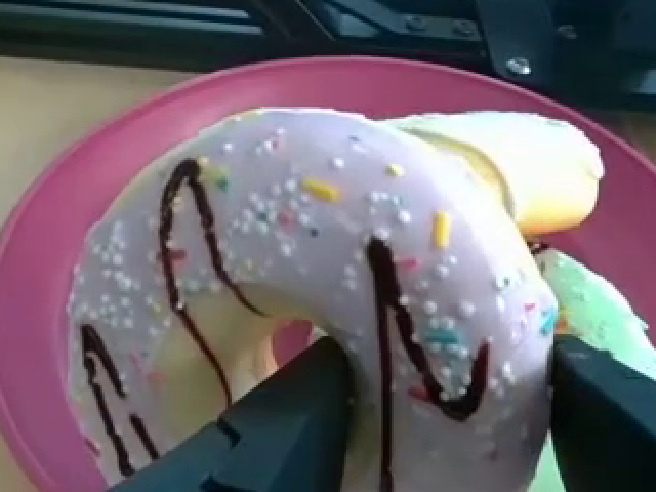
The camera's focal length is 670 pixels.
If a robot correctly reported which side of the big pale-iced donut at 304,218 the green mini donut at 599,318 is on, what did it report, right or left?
Right
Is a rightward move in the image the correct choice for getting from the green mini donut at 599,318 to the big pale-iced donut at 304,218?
No
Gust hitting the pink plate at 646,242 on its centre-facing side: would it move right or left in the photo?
Right
